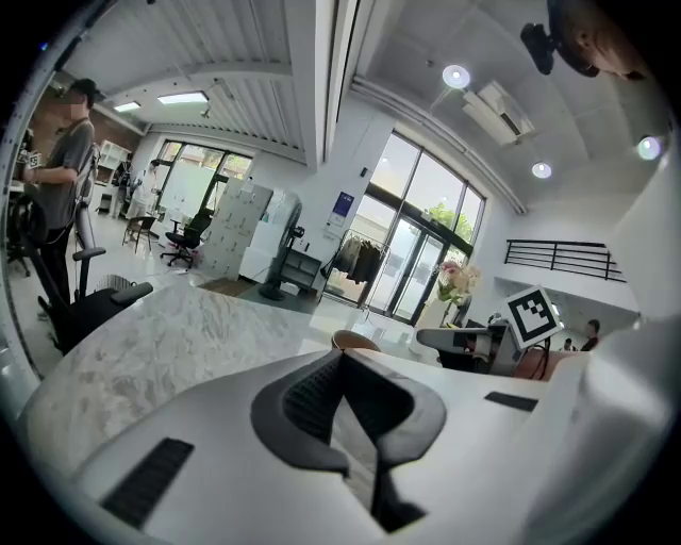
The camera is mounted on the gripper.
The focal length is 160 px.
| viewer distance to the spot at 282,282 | 9 feet |
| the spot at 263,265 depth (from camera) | 8 feet |
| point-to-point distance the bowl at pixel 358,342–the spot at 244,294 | 7 feet |
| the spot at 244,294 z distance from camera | 7 feet |
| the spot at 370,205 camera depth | 11 feet |
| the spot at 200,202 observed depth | 9 feet |
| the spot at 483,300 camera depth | 13 feet |
